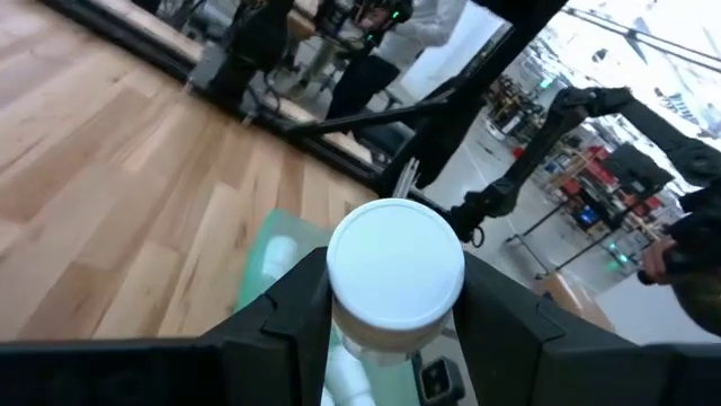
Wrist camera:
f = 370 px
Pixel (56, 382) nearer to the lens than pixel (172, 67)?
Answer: yes
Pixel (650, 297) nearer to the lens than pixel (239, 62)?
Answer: no
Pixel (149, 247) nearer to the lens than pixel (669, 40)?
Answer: yes
